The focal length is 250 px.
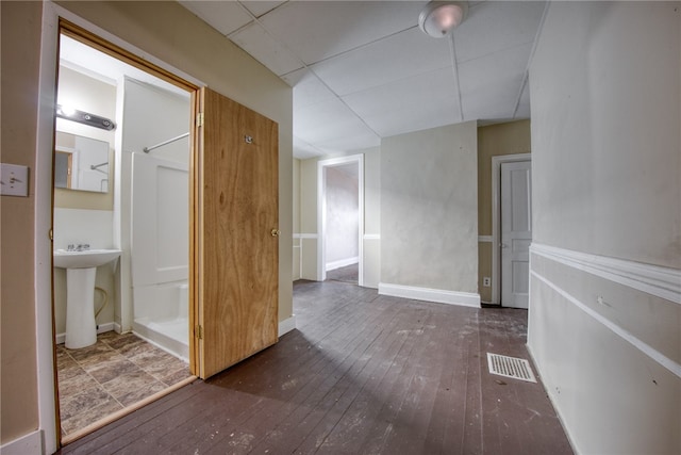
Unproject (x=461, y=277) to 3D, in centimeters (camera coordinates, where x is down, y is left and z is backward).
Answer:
(66, -159, -331)

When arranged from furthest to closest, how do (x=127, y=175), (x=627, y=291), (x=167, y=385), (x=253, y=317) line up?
1. (x=127, y=175)
2. (x=253, y=317)
3. (x=167, y=385)
4. (x=627, y=291)

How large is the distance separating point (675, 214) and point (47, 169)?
218 cm

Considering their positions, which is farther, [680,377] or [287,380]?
[287,380]

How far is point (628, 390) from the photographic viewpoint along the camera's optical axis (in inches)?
31.3

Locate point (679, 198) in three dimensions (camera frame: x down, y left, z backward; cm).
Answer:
(-7, -82, -61)

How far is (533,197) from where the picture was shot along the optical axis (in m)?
2.00

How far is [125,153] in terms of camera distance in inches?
94.7

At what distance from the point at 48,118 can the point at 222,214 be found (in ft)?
2.92

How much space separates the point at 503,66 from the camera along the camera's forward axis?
216 cm

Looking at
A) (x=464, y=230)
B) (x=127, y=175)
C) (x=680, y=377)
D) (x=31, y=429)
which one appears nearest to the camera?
(x=680, y=377)

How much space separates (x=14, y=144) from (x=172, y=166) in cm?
175

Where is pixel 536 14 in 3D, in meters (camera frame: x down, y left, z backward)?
(-1.36, -1.25, -1.61)

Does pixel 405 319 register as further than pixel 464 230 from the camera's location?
No

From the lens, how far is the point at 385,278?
3.83 m

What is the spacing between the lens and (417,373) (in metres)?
1.76

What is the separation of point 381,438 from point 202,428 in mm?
882

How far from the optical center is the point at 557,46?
1431mm

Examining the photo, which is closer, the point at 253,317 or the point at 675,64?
the point at 675,64

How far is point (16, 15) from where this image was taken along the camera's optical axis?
1023mm

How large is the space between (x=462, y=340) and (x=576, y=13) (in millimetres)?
2300

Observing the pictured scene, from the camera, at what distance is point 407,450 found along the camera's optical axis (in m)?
1.14

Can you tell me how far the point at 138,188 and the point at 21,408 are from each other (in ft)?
6.28
